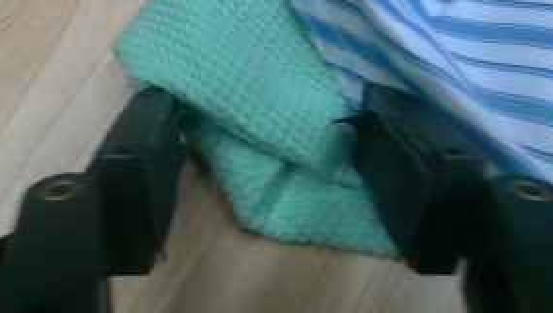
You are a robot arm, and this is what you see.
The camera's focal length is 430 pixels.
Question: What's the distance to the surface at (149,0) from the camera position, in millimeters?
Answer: Roughly 95 millimeters.

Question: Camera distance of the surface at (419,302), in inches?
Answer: Roughly 4.1 inches from the viewpoint.

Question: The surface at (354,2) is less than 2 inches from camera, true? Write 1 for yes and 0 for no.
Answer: 0

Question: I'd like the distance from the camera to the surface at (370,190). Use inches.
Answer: About 3.5 inches from the camera.

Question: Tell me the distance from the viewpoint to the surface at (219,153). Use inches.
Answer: The depth is 3.6 inches.

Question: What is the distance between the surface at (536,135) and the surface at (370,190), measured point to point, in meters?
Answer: Close to 0.040 meters.

